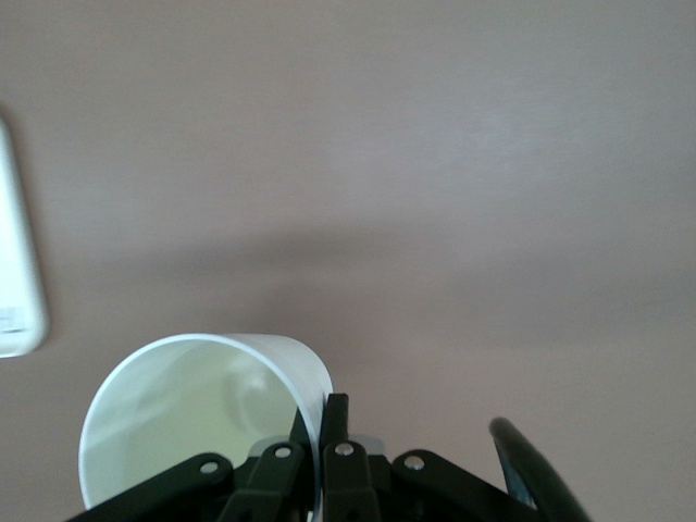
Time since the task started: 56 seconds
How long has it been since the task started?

56 seconds

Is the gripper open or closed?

Closed on the cup's wall

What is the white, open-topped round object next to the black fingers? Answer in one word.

Cup

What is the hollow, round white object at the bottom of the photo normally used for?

It is normally used for holding drinks.

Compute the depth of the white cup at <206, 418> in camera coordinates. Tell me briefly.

Around 19.0 centimeters.

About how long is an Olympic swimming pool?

50 metres

